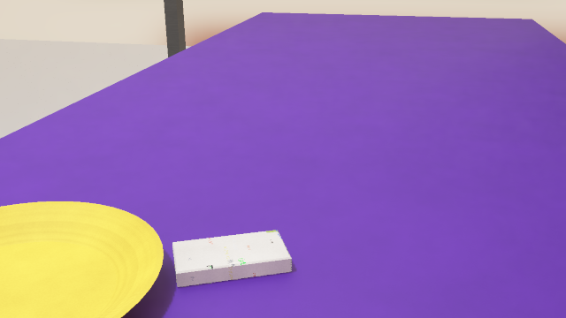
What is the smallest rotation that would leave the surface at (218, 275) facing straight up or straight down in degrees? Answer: 90°
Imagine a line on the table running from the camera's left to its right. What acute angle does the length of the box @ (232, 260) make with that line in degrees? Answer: 14°
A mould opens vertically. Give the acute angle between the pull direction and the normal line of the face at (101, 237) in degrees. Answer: 32°
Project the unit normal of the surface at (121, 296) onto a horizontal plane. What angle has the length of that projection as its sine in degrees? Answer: 32°
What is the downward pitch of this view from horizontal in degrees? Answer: 21°
